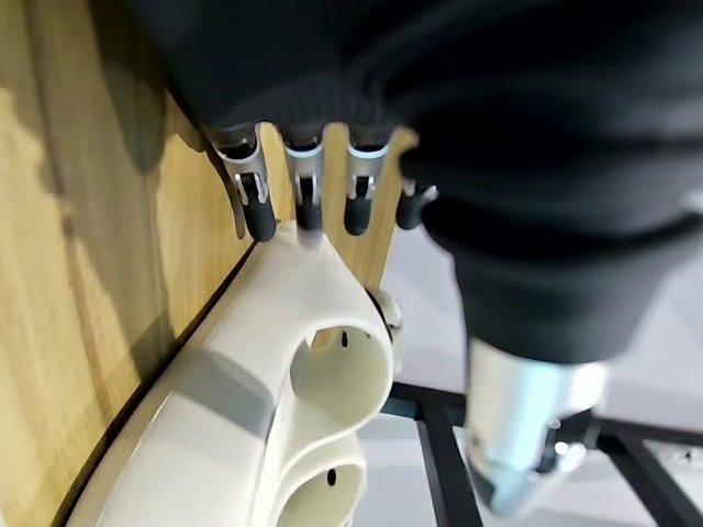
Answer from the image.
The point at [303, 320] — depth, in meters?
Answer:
0.148 meters.
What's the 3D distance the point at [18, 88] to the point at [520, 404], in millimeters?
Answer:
116 millimeters.
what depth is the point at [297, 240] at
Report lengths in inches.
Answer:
7.0 inches.
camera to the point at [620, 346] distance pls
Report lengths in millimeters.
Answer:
64 millimeters.
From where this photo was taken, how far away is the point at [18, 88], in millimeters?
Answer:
60 millimeters.
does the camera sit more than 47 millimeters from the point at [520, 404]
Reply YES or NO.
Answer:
YES.
